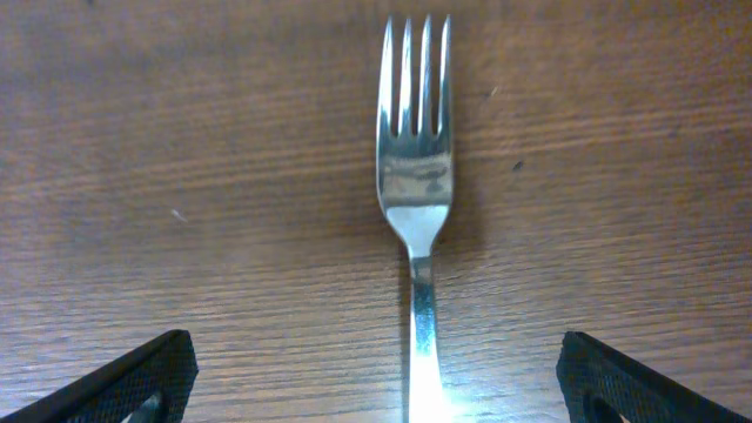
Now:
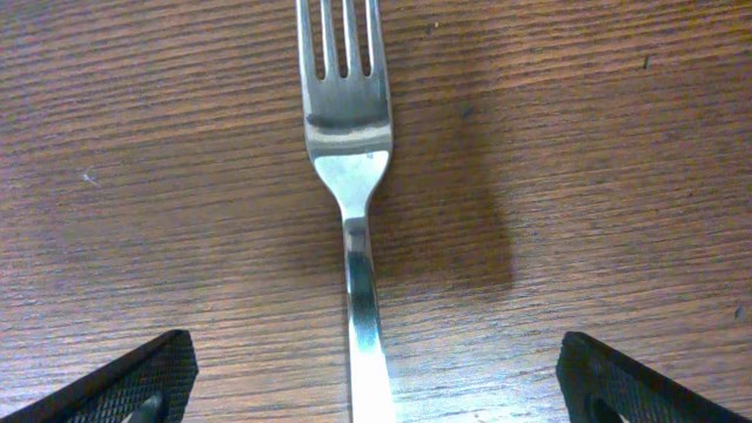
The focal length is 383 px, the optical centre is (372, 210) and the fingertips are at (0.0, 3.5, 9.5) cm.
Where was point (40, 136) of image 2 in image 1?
[137, 175]
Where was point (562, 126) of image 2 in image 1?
[602, 183]
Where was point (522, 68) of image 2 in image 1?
[567, 132]
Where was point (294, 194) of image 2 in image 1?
[363, 235]
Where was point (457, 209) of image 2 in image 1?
[507, 253]
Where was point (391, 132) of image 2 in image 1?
[452, 185]
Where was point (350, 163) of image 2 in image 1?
[416, 212]
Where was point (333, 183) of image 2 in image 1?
[401, 229]
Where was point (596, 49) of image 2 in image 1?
[631, 119]
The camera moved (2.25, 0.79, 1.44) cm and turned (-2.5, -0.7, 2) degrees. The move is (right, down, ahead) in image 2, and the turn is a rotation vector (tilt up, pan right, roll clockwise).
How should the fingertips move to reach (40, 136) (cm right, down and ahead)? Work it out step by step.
Same point in image 1: (137, 175)
Lens distortion: small
Corrected for the turn = (137, 175) rotated by (2.5, 0.7, -2) degrees = (141, 167)
Parallax in x = 141 - 40 = 101 px
Pixels from centre = 141 - 372 = -231 px
Depth = (focal length * move right - pixels from centre * move ahead) / parallax = (383 * 2.25 - (-231) * 1.44) / 101 = (861.75 - (-332.64)) / 101 = 1194.39 / 101 = 11.8 cm
Right of the camera ~ -10.4 cm
Down from the camera ~ -2.3 cm
From the fingertips = (right, down, depth) - fingertips = (-10.4, -2.3, 11.8) - (0.0, 3.5, 9.5) = (-10.4, -5.8, 2.3) cm
Between the fingers? no
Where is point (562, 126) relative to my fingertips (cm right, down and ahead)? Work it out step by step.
Same point in image 1: (602, 183)
Lens distortion: small
Corrected for the turn = (602, 183) rotated by (2.5, 0.7, -2) degrees = (608, 158)
Parallax in x = 608 - 562 = 46 px
Pixels from centre = 608 - 372 = 236 px
Depth = (focal length * move right - pixels from centre * move ahead) / parallax = (383 * 2.25 - 236 * 1.44) / 46 = (861.75 - 339.84) / 46 = 521.91 / 46 = 11.3 cm
Right of the camera = (x - centre x) * depth / focal length = (562 - 372) * 11.3 / 383 = 5.6 cm
Down from the camera = (y - centre y) * depth / focal length = (126 - 210) * 11.3 / 383 = -2.5 cm
From the fingertips = (right, down, depth) - fingertips = (5.6, -2.5, 11.3) - (0.0, 3.5, 9.5) = (5.6, -6.0, 1.8) cm
Between the fingers? no
